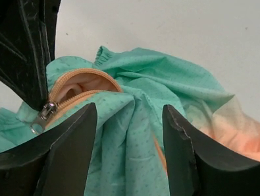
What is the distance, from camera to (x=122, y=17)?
61.8 cm

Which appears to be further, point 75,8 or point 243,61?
point 75,8

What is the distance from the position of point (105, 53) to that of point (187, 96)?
0.185 metres

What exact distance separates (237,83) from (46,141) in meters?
0.449

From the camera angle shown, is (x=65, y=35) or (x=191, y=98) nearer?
(x=191, y=98)

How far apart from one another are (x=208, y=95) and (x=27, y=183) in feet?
1.188

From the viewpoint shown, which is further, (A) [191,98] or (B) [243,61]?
(B) [243,61]

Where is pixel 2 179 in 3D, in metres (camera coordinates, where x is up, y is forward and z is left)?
(-0.014, 0.048, 0.023)

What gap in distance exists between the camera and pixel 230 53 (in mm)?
519

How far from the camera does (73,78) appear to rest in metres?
0.194

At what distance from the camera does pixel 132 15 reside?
0.619 meters

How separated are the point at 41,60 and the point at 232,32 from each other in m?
0.480

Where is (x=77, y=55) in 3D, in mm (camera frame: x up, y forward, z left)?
(93, 557, 113)

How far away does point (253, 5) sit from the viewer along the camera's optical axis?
60.4 centimetres

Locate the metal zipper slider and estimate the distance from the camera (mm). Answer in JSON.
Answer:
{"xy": [46, 112], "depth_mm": 190}

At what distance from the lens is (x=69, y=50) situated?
1.862 ft

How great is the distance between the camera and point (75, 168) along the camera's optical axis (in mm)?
104

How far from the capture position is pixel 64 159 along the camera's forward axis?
8.7 cm
